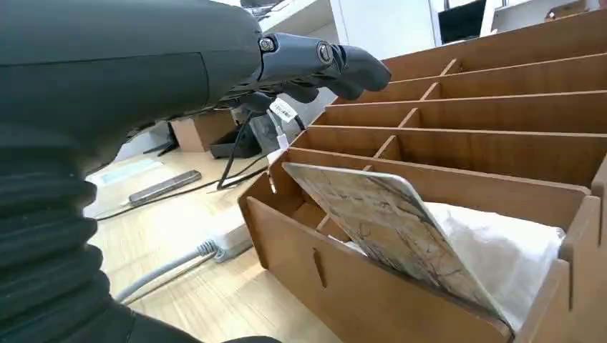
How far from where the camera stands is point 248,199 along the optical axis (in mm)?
227

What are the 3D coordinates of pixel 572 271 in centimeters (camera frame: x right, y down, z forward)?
(7.6, 2.7, 8.6)

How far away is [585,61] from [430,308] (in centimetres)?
12.8

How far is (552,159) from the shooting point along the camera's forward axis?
11.8 cm

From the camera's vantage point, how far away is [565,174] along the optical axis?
117 millimetres

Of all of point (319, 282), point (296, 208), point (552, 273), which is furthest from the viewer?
point (296, 208)

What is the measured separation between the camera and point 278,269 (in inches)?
8.94

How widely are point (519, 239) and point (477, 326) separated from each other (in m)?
0.032

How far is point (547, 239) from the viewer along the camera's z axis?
0.094 m

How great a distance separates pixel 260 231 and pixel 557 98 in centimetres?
18.7

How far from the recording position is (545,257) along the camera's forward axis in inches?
3.63

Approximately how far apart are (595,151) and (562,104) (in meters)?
0.030

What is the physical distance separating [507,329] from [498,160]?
7.8 centimetres

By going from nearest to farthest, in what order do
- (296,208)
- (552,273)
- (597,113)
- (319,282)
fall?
1. (552,273)
2. (597,113)
3. (319,282)
4. (296,208)

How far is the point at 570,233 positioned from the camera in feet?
0.288

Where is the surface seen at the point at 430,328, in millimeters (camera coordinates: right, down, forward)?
(44, 53, 106)

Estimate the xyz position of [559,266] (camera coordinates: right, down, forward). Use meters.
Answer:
(0.070, 0.025, 0.084)

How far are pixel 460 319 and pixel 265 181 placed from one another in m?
0.175

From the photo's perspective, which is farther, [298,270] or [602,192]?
[298,270]

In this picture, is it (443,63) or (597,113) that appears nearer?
(597,113)

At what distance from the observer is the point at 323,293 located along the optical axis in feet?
0.566

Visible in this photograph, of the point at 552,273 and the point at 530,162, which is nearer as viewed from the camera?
the point at 552,273

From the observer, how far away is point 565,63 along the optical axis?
5.51 inches
